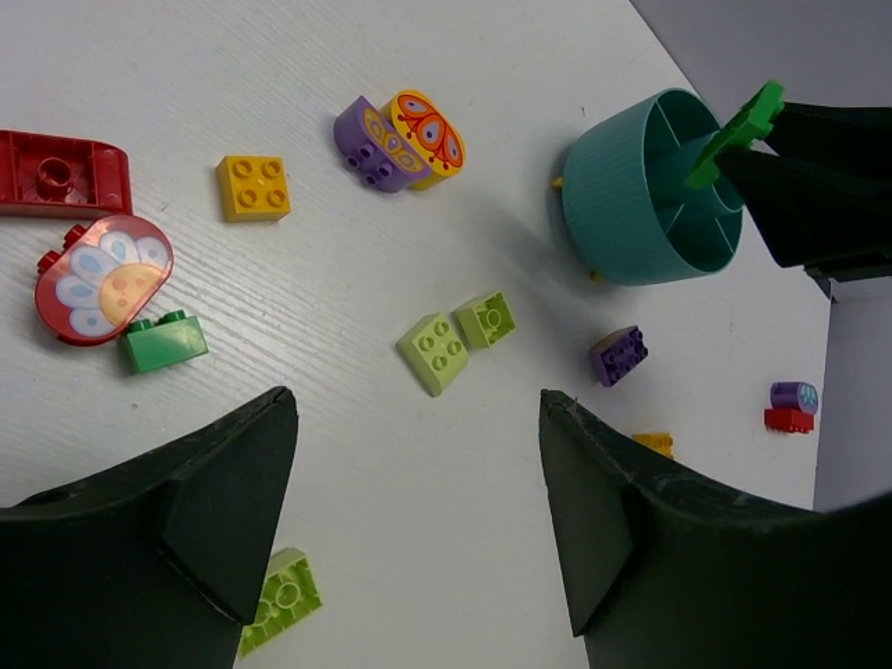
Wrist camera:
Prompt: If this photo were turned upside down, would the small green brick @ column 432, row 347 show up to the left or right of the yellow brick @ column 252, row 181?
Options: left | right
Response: left

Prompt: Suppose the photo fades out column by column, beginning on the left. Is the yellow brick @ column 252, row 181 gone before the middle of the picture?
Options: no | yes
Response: yes

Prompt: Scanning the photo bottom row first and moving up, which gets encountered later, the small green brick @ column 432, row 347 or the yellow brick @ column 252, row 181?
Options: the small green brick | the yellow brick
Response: the yellow brick

